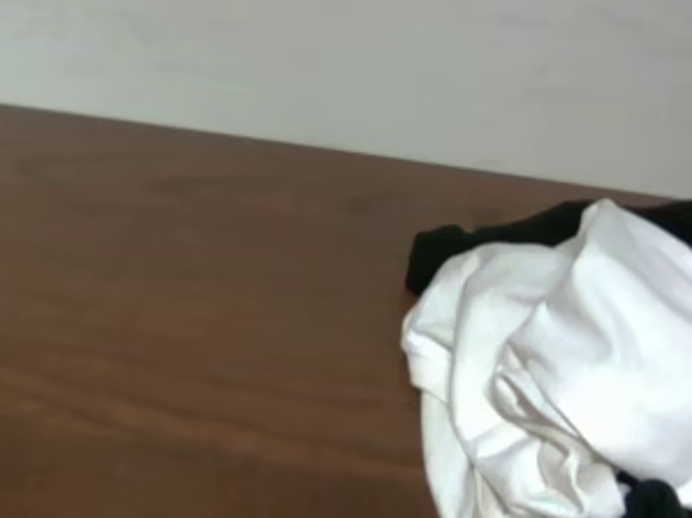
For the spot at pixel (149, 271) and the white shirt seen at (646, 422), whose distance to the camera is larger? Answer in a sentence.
Between the spot at pixel (149, 271) and the white shirt seen at (646, 422), the more distant from the lens is the spot at pixel (149, 271).
